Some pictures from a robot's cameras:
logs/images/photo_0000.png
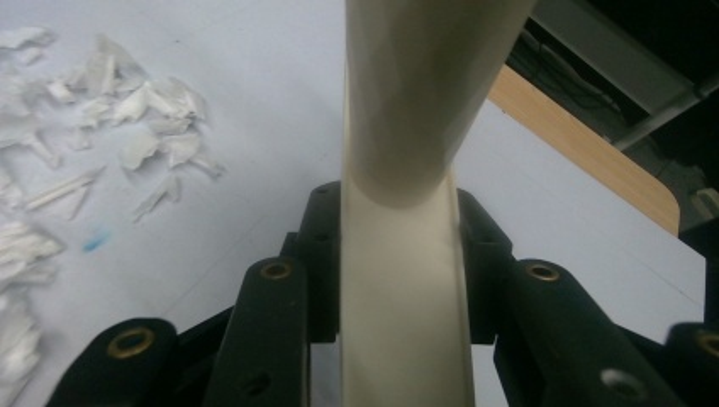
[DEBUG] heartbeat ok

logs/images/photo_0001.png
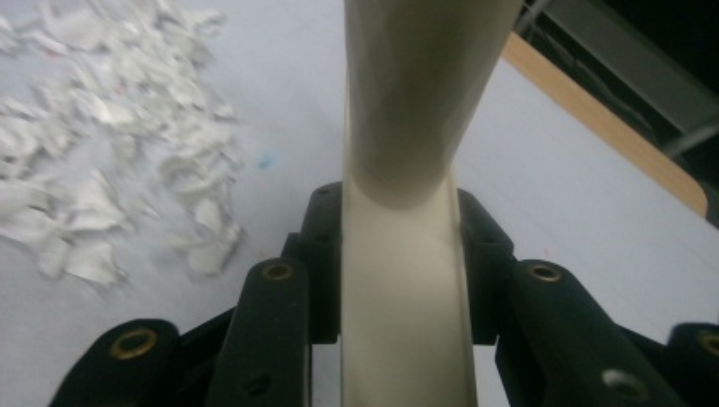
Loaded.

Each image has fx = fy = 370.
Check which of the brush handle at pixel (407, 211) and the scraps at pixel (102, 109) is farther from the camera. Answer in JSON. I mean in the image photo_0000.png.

{"answer": "scraps"}

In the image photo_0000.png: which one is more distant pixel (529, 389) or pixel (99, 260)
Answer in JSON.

{"answer": "pixel (99, 260)"}

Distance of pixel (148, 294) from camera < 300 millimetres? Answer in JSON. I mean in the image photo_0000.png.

{"answer": true}

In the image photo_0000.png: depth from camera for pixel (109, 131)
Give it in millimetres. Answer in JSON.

{"answer_mm": 190}

